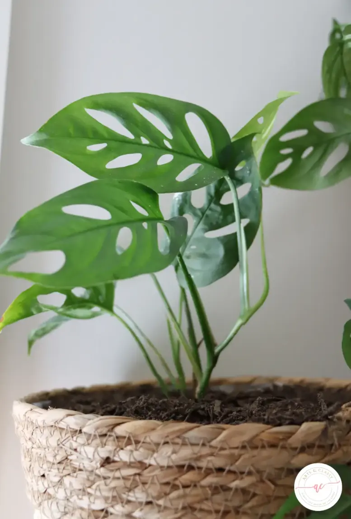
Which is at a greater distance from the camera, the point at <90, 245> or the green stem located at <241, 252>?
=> green stem located at <241, 252>
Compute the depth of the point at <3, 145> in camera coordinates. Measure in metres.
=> 0.608
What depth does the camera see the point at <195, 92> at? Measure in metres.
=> 0.647
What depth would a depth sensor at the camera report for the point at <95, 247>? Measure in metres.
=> 0.357
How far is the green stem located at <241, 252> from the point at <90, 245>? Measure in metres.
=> 0.125
